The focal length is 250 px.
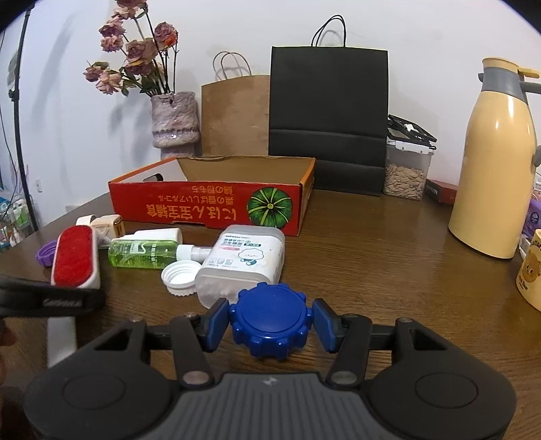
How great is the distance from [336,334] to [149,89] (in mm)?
720

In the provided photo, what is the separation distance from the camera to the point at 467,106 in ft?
1.408

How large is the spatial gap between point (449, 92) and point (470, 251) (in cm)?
44.8

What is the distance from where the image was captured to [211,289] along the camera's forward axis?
0.200 m

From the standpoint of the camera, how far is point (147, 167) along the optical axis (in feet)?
1.501

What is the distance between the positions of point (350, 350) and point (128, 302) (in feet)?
0.717

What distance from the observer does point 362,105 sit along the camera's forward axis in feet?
1.424

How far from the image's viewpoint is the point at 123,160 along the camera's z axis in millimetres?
800

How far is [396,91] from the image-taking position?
483 millimetres

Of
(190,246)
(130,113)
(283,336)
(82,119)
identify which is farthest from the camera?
(82,119)

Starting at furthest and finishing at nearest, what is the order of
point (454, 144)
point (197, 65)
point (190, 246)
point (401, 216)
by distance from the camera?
point (197, 65) > point (454, 144) > point (401, 216) > point (190, 246)

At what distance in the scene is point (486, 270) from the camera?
250 mm

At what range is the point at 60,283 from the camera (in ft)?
0.554

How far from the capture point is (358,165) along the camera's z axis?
492 millimetres

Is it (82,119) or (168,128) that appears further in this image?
(82,119)

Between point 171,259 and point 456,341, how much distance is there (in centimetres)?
28.8

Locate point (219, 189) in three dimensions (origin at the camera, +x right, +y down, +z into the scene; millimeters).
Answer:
(-69, -72, 320)

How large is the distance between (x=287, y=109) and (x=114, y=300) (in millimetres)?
480

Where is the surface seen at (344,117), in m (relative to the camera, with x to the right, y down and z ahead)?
(0.149, -0.262, 0.460)

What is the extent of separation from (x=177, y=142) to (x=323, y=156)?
371 mm

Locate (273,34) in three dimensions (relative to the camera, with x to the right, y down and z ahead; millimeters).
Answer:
(5, -549, 487)

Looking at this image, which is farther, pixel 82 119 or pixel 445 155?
pixel 82 119

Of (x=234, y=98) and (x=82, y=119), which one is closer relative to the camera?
(x=234, y=98)
